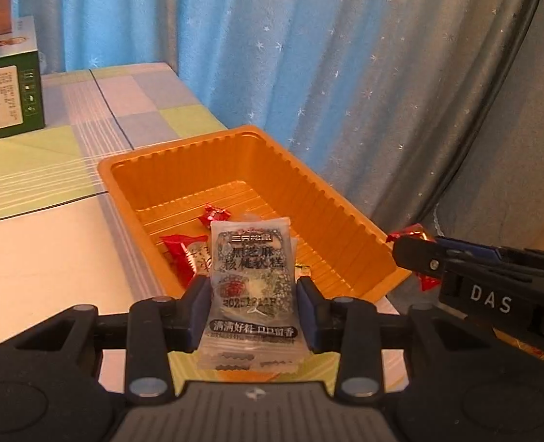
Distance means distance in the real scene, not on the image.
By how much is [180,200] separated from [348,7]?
722mm

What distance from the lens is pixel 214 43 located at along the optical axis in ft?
2.630

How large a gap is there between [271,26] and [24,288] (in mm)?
739

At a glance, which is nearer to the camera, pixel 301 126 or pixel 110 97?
pixel 110 97

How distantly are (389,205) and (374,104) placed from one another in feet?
1.720

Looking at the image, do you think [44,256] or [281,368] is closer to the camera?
[281,368]

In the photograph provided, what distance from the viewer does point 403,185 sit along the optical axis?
53.19 inches

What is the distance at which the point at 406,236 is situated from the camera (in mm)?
195

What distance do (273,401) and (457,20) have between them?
41.85 inches

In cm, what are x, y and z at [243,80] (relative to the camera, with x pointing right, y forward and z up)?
(-7.1, 86.4, 35.3)

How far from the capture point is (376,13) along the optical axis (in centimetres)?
83.4

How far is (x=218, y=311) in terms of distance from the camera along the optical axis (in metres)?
0.143

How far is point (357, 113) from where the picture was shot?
1.055 meters

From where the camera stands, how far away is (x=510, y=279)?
0.356 feet

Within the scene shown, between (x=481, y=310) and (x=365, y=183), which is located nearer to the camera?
(x=481, y=310)

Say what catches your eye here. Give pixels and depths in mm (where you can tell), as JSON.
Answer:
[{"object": "clear sesame-walnut cake packet", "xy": [252, 272]}, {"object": "orange plastic tray", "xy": [129, 175], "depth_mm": 365}]

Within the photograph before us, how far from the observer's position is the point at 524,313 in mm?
96

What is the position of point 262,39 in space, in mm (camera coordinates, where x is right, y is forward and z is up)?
(-20, 777, 426)
